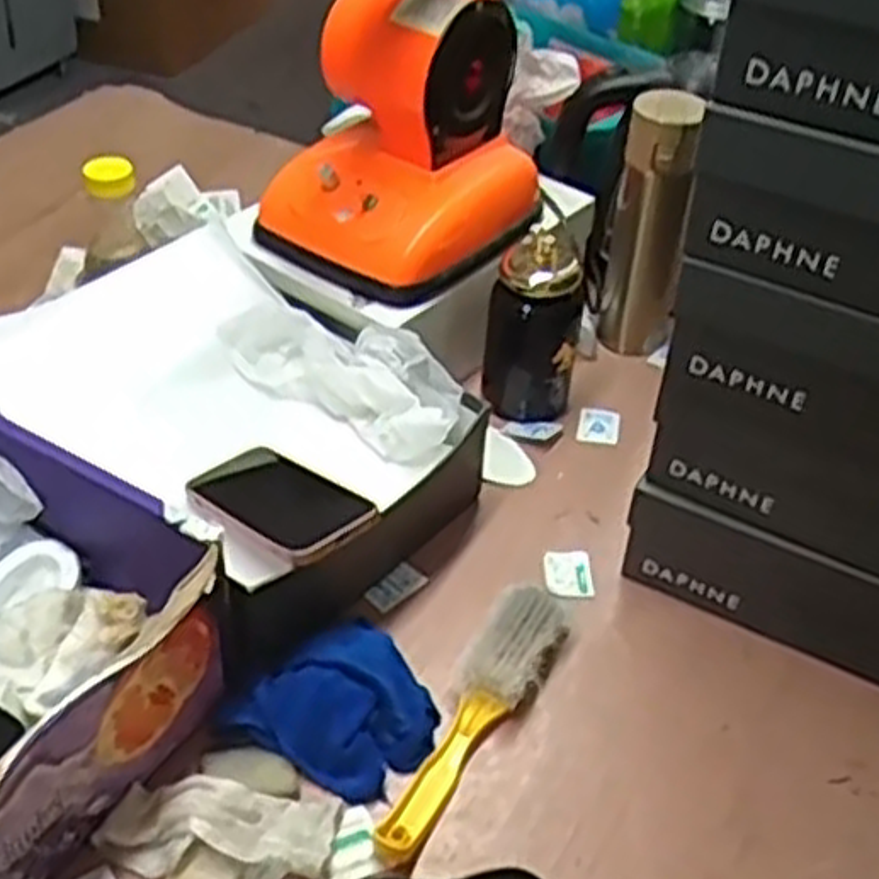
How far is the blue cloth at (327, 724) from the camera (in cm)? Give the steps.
Opposite edges: (226, 742), (382, 631)
Physical span across the view ≈ 12.5 cm
Span in the image = √((382 − 226)² + (742 − 631)²) = 191 px
Focal length ≈ 1160 px
Depth = focal length × physical span / span in the image = 1160 × 12.5 / 191 = 75.9 cm
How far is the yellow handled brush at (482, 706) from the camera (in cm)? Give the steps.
Opposite edges: (550, 594), (381, 864)
Physical span across the view ≈ 20.8 cm
Span in the image = √((550 − 381)² + (864 − 594)²) = 319 px
Depth = focal length × physical span / span in the image = 1160 × 20.8 / 319 = 75.6 cm
